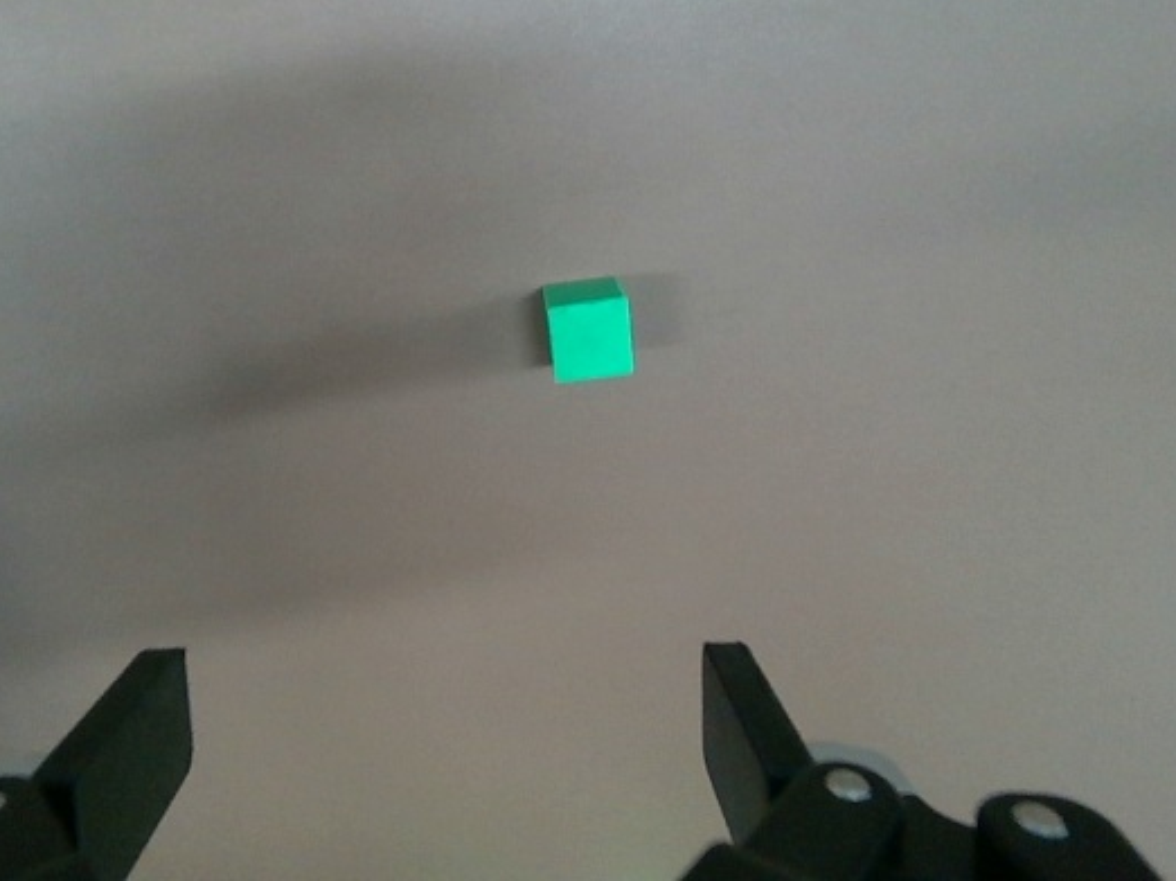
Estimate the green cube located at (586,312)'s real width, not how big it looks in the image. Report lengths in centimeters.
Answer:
Side to side, the width of the green cube located at (586,312) is about 3.6 cm.
